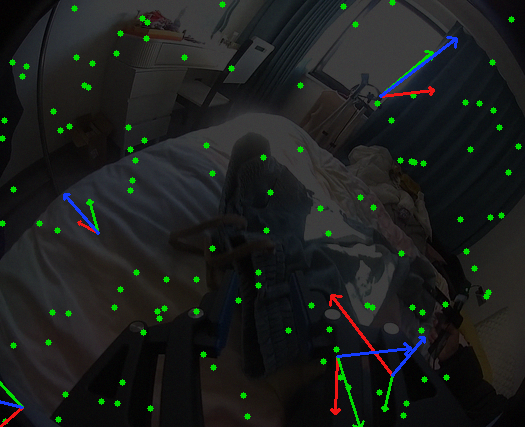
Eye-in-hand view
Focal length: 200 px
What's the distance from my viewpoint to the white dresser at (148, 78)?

0.65 m

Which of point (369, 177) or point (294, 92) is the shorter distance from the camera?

point (369, 177)

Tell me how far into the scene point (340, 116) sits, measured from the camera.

1.29 m

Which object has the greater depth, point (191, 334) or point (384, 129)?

point (384, 129)

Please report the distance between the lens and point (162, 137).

1.21 m

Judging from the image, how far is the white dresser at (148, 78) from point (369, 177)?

1.36 m

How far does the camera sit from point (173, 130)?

1.33 m

